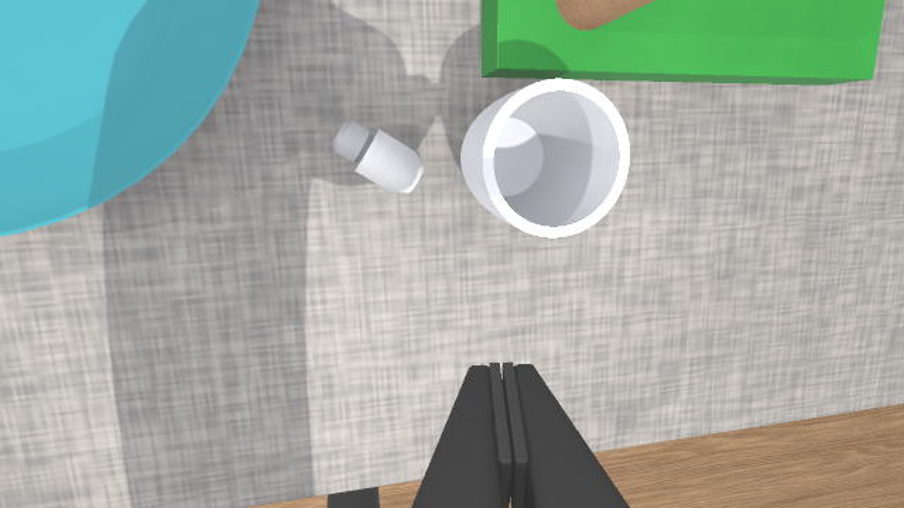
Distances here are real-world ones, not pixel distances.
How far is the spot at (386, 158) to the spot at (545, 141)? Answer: Roughly 7.8 cm
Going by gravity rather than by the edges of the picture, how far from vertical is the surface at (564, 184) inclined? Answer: Roughly 6 deg
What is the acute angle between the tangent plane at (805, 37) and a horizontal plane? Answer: Roughly 0 deg
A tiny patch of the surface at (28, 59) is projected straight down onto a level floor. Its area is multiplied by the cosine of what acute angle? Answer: Roughly 0 deg
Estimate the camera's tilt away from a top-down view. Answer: Roughly 16 deg
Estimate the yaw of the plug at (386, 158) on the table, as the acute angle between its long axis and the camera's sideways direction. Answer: Roughly 31 deg
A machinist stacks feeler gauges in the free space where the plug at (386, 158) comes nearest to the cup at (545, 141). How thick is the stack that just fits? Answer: Roughly 1.7 cm
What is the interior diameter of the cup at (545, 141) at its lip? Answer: Roughly 4.9 cm
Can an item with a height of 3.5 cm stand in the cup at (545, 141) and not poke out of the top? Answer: Yes
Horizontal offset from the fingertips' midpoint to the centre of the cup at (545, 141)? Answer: Roughly 6.6 cm
